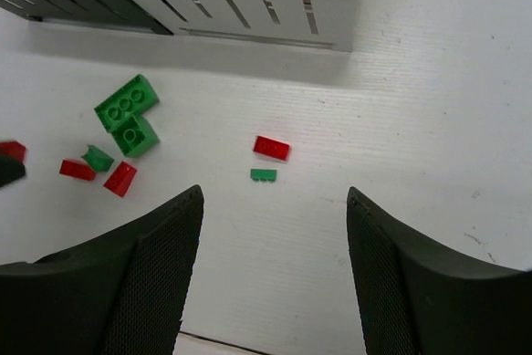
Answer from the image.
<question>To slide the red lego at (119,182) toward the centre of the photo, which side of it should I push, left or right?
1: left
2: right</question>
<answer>1</answer>
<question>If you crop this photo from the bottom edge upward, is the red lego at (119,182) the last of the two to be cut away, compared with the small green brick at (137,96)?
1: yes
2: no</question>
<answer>2</answer>
